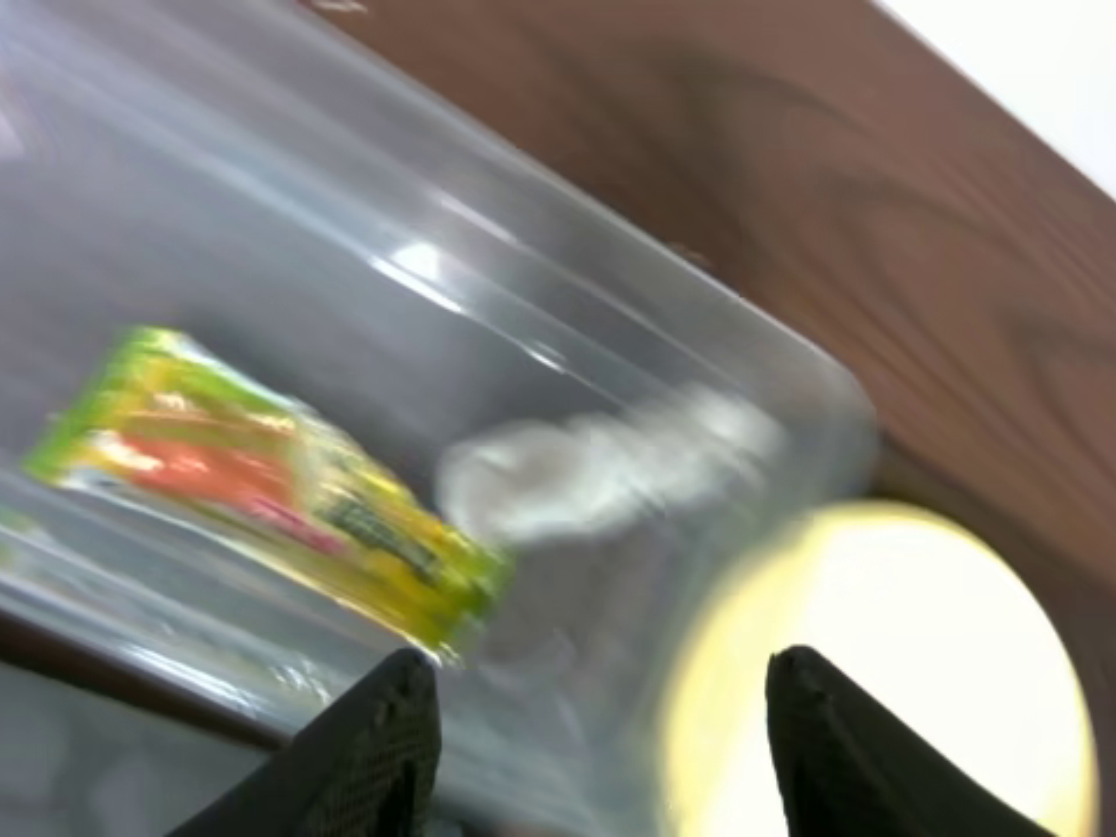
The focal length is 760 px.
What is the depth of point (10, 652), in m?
0.21
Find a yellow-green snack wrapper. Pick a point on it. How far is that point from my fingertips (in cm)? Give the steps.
Where the fingertips would meet: pixel (588, 688), depth: about 9.5 cm
Yellow-green snack wrapper: pixel (180, 440), depth: about 22.2 cm
Ahead = object depth - fingertip depth = 22.2 - 9.5 = 12.7 cm
Right of the fingertips: about -12.2 cm
Down from the fingertips: about -2.8 cm
Straight-line distance = sqrt(ahead^2 + right^2 + down^2) = sqrt(12.7^2 + (-12.2)^2 + (-2.8)^2) = 17.8 cm
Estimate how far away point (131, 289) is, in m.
0.24
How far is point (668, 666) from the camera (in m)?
0.27
